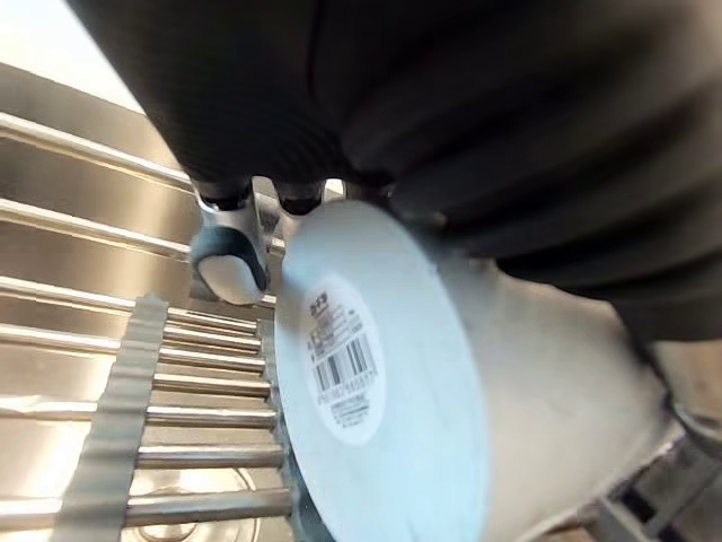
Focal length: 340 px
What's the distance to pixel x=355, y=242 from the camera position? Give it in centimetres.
It's 9.1 centimetres away.

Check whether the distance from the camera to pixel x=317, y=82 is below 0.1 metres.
Yes.

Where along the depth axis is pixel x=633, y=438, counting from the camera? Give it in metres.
I'd say 0.087 metres.

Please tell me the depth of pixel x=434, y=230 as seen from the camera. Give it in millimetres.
Roughly 75 millimetres from the viewpoint.

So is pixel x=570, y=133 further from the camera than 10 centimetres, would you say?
No.

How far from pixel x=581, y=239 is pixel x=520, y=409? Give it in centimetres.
Best guess: 3.4 centimetres.

